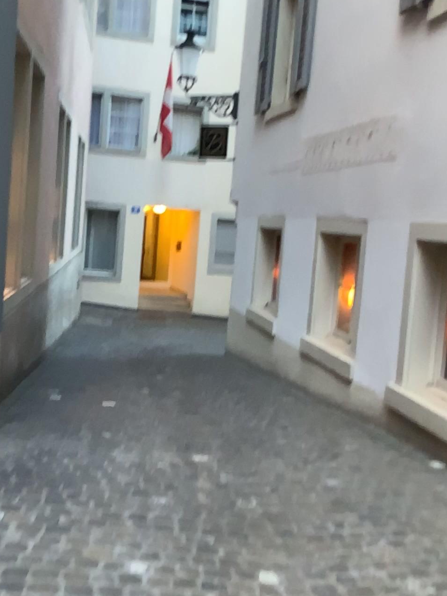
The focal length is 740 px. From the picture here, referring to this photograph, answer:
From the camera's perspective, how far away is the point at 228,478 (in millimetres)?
3908

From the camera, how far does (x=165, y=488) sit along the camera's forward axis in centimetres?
361

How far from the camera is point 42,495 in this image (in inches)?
129

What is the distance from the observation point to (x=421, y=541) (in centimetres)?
323

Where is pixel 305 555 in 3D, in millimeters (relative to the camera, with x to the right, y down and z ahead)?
(329, 1031, 3033)

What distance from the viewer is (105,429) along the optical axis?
4.58m

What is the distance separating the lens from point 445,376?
16.5 ft

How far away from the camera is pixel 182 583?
8.71ft

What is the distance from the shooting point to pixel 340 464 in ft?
14.2

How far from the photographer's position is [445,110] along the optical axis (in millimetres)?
4805
